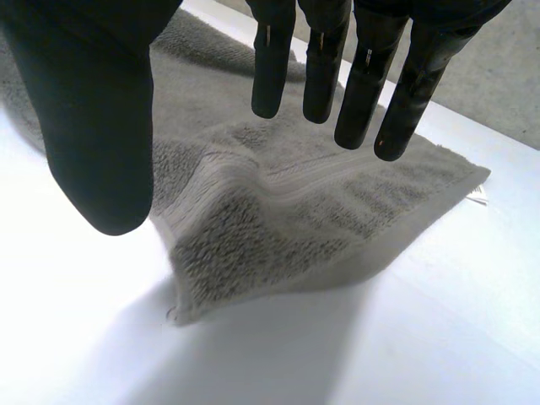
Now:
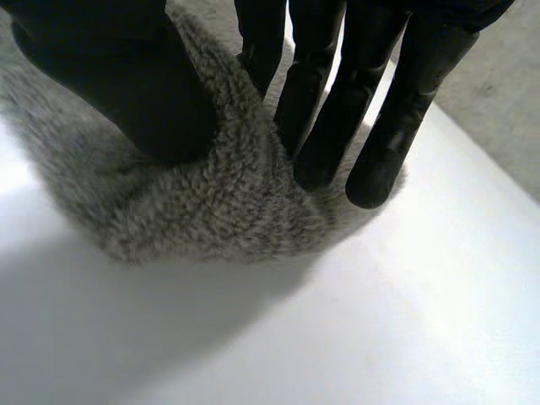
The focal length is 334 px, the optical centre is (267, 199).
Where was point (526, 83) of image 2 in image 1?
[475, 43]
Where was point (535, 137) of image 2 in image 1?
[502, 87]
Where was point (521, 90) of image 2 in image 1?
[474, 50]
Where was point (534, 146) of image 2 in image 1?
[505, 95]
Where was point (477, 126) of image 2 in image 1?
[447, 94]
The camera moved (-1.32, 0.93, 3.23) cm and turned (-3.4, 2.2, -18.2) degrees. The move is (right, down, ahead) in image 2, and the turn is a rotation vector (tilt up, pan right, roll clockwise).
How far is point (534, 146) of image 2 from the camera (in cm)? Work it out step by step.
Same point in image 1: (505, 95)
Lens distortion: small
With the camera's turn undone = (505, 95) rotated by (3.4, -2.2, 18.2) degrees = (512, 154)
Parallax in x = 512 - 534 = -22 px
Pixels from centre = 512 - 267 = 245 px
Depth = (focal length * move right - pixels from centre * move ahead) / parallax = (334 * (-1.32) - 245 * 3.23) / (-22) = (-440.88 - 791.35) / (-22) = -1232.23 / (-22) = 56.0 cm
